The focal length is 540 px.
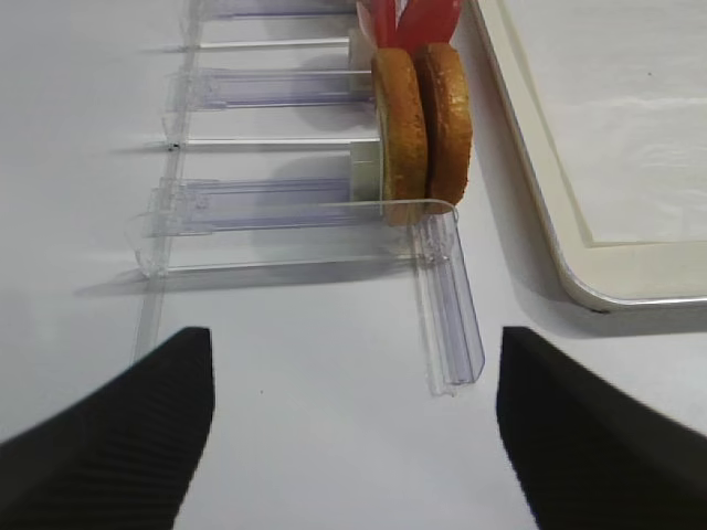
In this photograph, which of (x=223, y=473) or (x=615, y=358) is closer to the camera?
(x=223, y=473)

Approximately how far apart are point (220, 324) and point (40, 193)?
0.523 feet

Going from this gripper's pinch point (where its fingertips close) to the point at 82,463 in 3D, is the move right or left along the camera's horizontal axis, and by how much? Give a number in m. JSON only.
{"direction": "left", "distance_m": 0.034}

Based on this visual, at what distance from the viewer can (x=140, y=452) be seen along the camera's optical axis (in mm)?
84

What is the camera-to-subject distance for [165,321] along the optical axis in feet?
1.008

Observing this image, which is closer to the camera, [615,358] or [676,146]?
[615,358]

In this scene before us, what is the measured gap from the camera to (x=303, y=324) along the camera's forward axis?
1.008 feet

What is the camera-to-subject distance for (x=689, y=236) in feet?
1.117

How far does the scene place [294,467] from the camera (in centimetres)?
26.5

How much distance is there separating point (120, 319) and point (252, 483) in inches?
4.69

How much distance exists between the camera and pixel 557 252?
1.027 ft

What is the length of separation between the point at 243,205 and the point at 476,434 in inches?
7.74

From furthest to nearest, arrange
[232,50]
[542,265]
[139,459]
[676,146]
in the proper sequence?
[232,50] → [676,146] → [542,265] → [139,459]

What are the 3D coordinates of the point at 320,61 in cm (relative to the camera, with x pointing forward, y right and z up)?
(43.5, -2.7, 14.3)

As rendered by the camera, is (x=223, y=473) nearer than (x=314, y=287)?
Yes

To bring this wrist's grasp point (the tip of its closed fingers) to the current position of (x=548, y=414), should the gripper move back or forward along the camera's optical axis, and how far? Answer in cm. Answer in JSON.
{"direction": "back", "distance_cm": 2.7}

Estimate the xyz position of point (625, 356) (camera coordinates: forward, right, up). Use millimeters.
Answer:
(299, 149, -64)

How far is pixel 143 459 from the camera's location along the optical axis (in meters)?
0.085

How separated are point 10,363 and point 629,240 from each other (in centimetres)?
36.4

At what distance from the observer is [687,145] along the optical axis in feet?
1.260

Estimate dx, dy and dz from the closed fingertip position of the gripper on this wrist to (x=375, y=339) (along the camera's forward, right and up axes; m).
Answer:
(0.182, 0.010, -0.028)

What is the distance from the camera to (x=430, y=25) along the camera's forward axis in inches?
13.92

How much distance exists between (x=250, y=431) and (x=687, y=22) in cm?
47.8

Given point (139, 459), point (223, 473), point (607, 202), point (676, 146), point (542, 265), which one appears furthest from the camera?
point (676, 146)

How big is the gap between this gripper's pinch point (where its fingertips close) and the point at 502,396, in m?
0.032

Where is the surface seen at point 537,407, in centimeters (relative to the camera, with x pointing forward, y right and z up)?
(9.9, 3.3, -3.0)

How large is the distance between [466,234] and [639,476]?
0.924 feet
